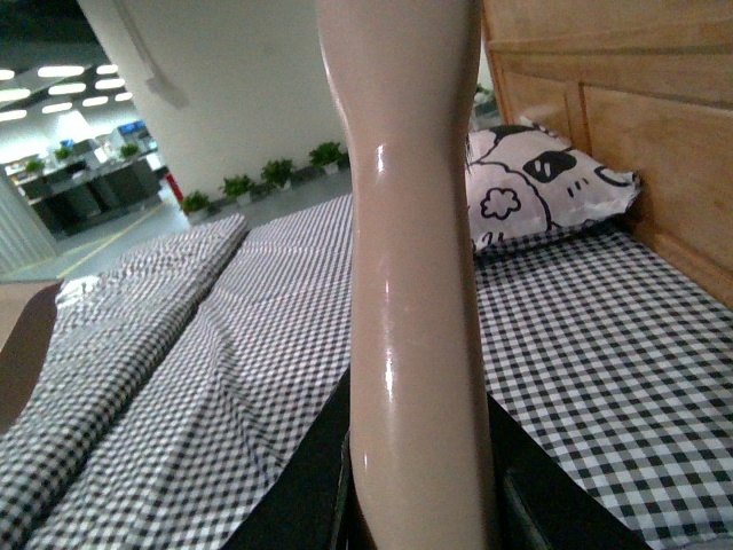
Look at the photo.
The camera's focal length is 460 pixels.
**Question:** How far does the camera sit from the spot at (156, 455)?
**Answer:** Estimated at 72.1 cm.

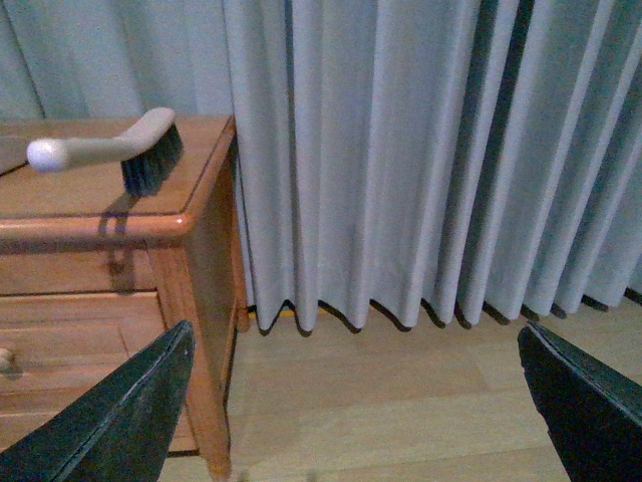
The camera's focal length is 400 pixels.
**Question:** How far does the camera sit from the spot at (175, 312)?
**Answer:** Estimated at 44.9 cm.

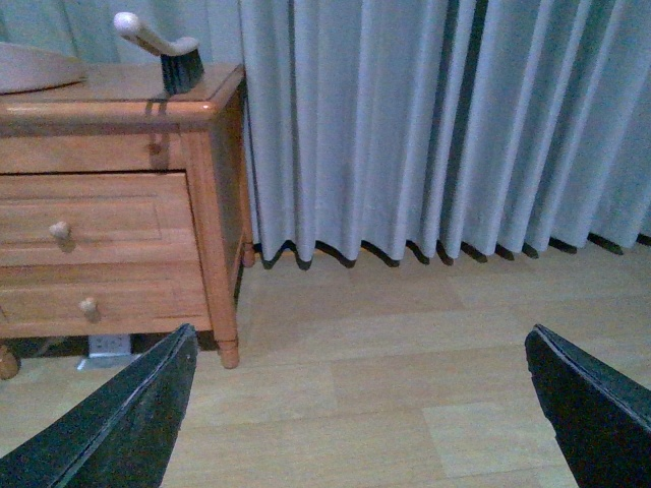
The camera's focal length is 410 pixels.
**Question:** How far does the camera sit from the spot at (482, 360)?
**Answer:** Estimated at 83.4 cm.

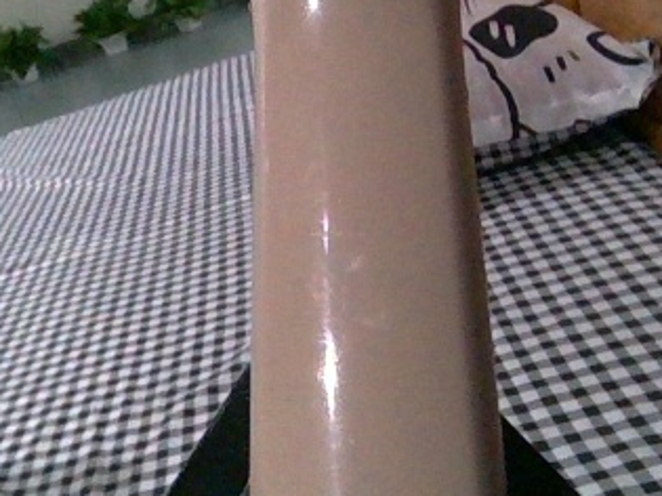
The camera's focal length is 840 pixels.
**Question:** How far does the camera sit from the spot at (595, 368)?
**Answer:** Estimated at 62.7 cm.

